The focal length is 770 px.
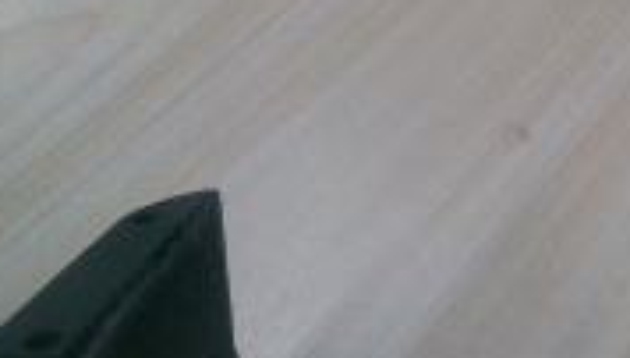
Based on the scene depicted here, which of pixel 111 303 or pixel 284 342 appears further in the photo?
pixel 284 342

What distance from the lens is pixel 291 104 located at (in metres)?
0.17

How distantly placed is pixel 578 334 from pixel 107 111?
10.3cm

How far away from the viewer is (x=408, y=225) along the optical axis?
152mm

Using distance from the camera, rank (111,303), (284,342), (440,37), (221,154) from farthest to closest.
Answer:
(440,37) → (221,154) → (284,342) → (111,303)

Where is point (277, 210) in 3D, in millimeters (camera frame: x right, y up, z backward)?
(-7, -6, -152)

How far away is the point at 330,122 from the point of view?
0.16 meters

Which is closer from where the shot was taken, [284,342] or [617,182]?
[284,342]

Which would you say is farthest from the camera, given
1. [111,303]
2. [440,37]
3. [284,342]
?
[440,37]

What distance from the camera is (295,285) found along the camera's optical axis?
0.14 meters

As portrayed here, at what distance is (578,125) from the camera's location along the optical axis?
167 millimetres

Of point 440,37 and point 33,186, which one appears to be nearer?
point 33,186

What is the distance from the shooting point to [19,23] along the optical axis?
0.17 metres

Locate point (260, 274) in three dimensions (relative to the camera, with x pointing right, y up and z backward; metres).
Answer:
(-0.009, -0.018, -0.145)

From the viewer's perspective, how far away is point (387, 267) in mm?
146

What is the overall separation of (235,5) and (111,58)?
30 millimetres

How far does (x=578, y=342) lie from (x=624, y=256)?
23mm

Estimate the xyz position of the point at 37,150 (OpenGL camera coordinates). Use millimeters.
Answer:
(-52, 5, -157)

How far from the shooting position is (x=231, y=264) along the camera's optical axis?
0.478 ft

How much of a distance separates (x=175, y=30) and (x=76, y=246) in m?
0.06

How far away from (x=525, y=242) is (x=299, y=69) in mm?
62

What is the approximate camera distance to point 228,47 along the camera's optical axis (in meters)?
0.17
